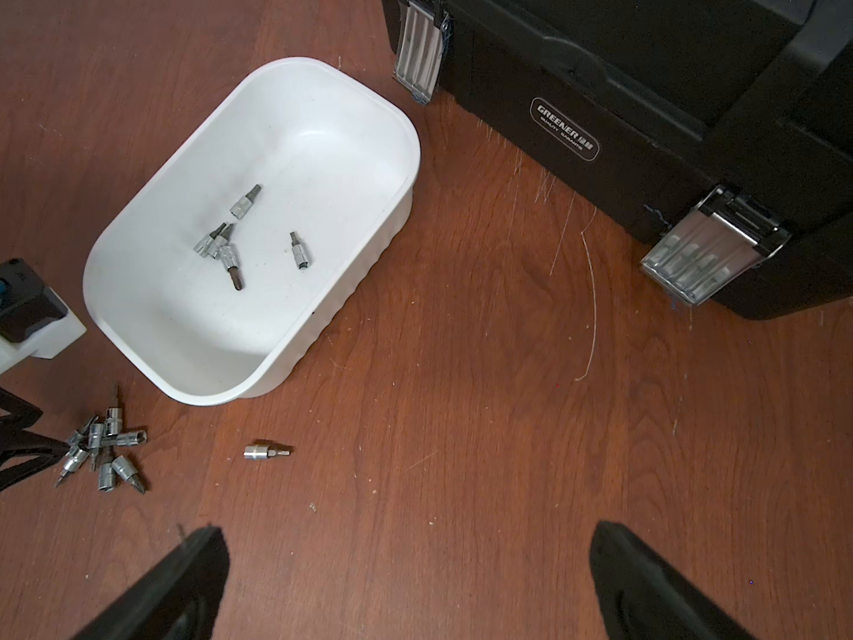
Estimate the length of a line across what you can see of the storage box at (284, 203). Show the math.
Real size ≈ 24.8 cm
Edges: (138, 368), (379, 96)
Apparent size = √((379 − 138)² + (368 − 96)²) = 363 px
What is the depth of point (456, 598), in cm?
25.9
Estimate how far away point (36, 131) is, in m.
0.39
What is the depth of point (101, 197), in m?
0.36
